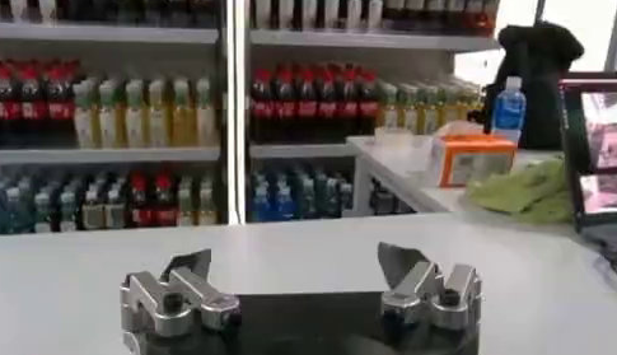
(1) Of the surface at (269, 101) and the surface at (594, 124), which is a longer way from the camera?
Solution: surface at (269, 101)
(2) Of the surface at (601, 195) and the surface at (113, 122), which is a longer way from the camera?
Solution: surface at (113, 122)
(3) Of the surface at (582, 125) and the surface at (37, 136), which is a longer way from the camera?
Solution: surface at (37, 136)
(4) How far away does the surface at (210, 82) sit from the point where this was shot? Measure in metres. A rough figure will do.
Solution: 1.3
